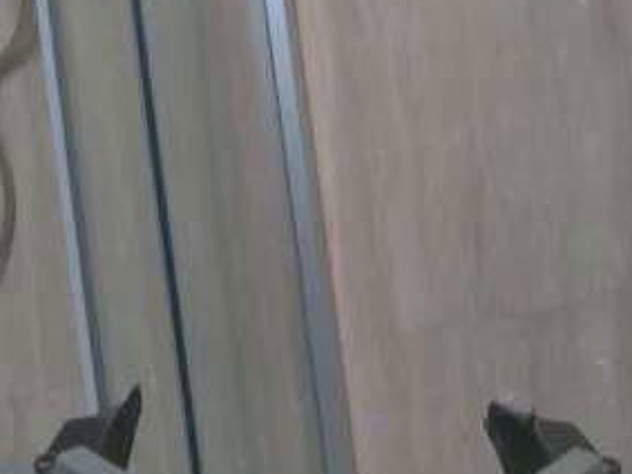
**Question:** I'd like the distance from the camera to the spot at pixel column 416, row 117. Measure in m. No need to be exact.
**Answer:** The camera is 0.87 metres from the spot at pixel column 416, row 117.

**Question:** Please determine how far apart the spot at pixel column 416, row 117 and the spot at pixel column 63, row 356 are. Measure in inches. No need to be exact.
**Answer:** It comes to 20 inches.

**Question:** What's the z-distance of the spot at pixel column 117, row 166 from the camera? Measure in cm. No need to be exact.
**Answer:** Depth: 46 centimetres.

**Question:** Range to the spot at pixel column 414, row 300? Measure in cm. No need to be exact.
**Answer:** Around 86 centimetres.

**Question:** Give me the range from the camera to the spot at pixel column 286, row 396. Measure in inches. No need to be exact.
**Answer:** 32 inches or so.

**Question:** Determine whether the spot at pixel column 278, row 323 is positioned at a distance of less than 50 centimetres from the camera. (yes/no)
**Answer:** no

